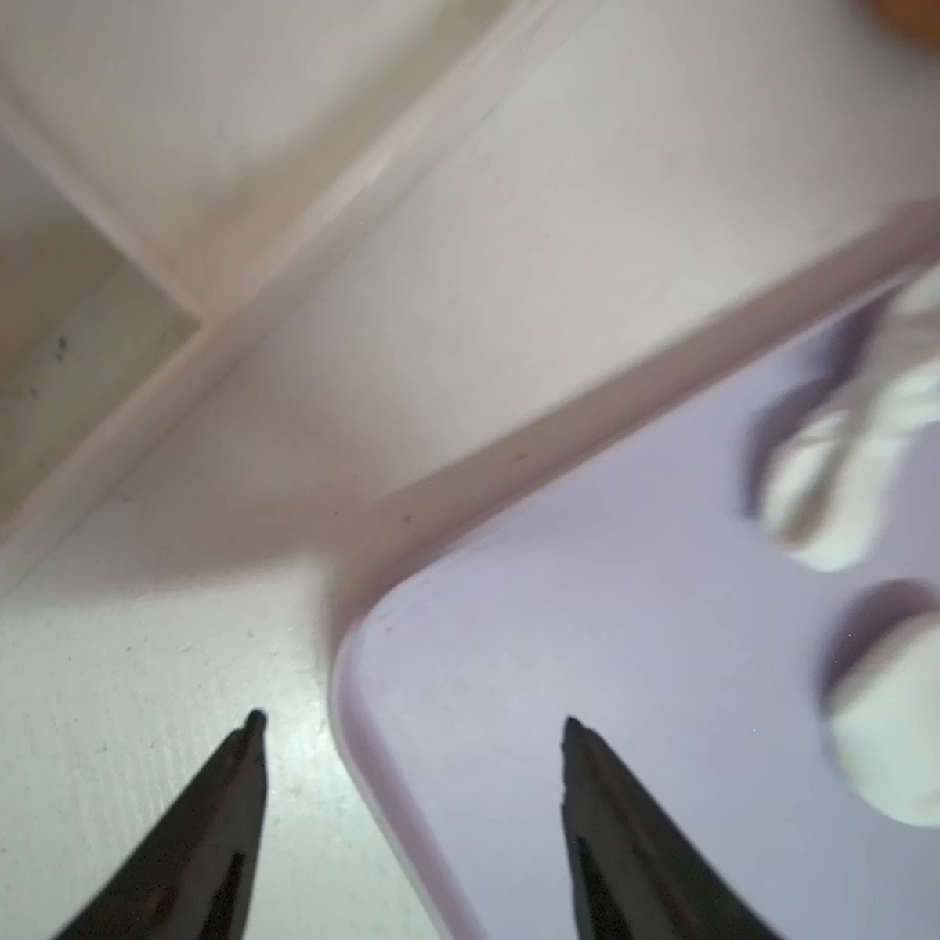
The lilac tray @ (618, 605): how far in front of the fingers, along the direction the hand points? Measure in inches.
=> 2.2 inches
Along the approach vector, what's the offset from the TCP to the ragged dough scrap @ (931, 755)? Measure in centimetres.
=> 5.2 centimetres
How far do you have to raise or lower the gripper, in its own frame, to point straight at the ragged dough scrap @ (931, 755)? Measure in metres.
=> down: 0.072 metres
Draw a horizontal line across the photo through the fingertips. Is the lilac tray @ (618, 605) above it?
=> yes
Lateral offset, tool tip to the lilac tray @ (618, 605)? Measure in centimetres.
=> right: 6.1 centimetres
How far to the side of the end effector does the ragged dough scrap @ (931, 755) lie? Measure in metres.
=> right: 0.174 metres
